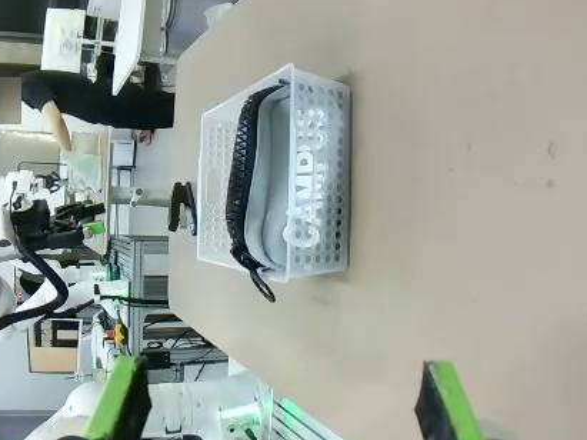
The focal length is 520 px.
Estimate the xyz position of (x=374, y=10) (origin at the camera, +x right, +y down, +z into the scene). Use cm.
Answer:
(8.7, -21.5, 50.7)

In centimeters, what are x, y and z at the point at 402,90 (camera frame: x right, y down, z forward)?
(10.4, -12.1, 47.5)

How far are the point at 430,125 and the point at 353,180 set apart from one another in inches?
5.62

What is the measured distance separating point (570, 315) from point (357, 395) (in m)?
0.33

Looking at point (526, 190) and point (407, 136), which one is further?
point (407, 136)

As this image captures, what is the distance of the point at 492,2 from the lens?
34.9 cm

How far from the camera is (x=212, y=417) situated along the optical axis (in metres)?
0.93

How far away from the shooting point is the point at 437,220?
43.7 cm

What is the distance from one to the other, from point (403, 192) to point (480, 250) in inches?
4.56

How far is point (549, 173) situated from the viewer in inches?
12.51

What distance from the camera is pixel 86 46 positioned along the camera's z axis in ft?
11.95

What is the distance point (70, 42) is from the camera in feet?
11.79

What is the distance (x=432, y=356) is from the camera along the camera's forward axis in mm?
446

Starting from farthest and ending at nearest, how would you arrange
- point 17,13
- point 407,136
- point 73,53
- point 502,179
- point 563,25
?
point 17,13 → point 73,53 → point 407,136 → point 502,179 → point 563,25

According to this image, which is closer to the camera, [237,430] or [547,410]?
[547,410]

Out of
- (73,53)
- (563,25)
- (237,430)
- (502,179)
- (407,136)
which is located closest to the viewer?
(563,25)

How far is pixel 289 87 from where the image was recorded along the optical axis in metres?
0.51

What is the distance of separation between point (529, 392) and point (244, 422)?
68.6 centimetres

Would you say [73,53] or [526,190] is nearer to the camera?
[526,190]

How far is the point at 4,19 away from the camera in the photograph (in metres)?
4.41

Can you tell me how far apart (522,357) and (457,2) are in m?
0.28

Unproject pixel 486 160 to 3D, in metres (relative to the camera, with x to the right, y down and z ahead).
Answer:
(0.146, -0.044, 0.375)

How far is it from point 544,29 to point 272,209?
0.32m
